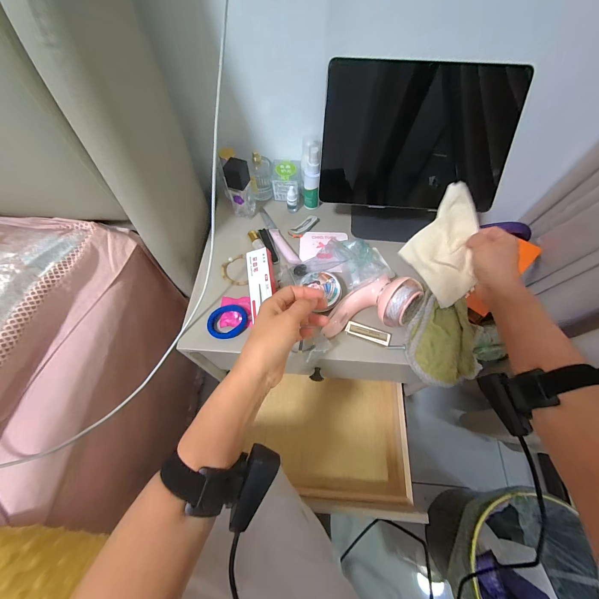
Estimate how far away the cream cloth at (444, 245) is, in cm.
40.3
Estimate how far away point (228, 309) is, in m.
0.424
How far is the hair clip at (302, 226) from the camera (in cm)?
51.9
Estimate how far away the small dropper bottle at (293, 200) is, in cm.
52.6
